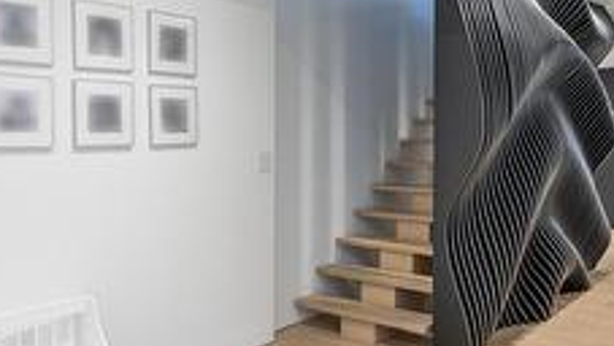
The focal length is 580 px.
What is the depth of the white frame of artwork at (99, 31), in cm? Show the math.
Edge pixels: (103, 2), (103, 71)
Physical span: about 32.7 cm
Span in pixels = 71 - 2 = 69 px
Distance from the camera = focal length * physical span / span in pixels = 580 * 32.7 / 69 = 274.9 cm
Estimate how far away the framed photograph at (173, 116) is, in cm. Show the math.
Edge pixels: (173, 86), (173, 148)
Physical span: about 33.4 cm
Span in pixels = 148 - 86 = 62 px
Distance from the camera = focal length * physical span / span in pixels = 580 * 33.4 / 62 = 312.5 cm
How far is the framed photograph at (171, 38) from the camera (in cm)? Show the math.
Edge pixels: (171, 12), (171, 75)
Physical span: about 33.9 cm
Span in pixels = 75 - 12 = 63 px
Distance from the camera = focal length * physical span / span in pixels = 580 * 33.9 / 63 = 312.1 cm
